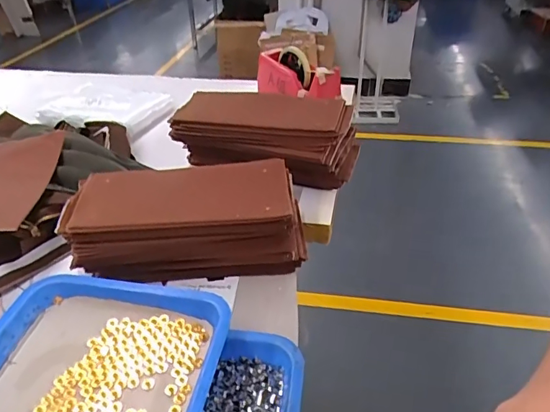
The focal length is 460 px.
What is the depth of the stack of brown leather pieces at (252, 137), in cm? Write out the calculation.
Opposite edges: (170, 131), (360, 147)
Physical size ≈ 30.7 cm
Size in pixels = sqrt((360 - 170)^2 + (147 - 131)^2) = 191 px
Distance = focal length * physical size / size in pixels = 460 * 30.7 / 191 = 73.9 cm
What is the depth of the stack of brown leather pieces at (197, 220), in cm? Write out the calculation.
Opposite edges: (57, 232), (300, 212)
Physical size ≈ 30.9 cm
Size in pixels = sqrt((300 - 57)^2 + (232 - 212)^2) = 244 px
Distance = focal length * physical size / size in pixels = 460 * 30.9 / 244 = 58.3 cm
